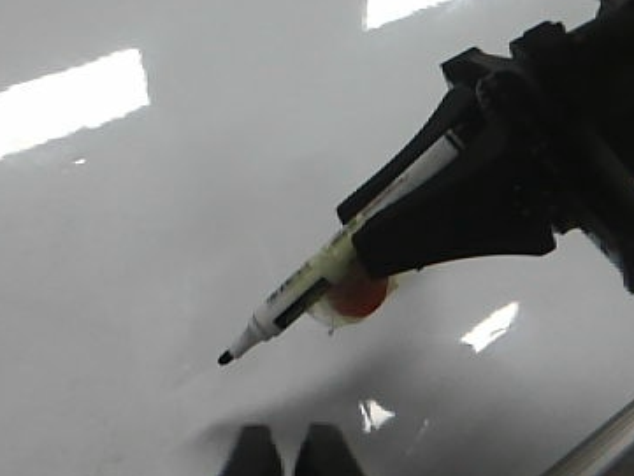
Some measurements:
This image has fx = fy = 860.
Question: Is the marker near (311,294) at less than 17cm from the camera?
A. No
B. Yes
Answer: A

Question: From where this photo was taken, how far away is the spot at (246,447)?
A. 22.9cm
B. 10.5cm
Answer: B

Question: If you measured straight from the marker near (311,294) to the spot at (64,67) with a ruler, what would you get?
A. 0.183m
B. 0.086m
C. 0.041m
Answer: A

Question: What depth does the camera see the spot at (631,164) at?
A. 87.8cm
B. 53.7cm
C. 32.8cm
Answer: C

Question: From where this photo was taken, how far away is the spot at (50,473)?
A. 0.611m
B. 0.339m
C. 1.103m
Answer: B

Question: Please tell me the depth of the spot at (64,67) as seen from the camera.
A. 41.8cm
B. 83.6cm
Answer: A

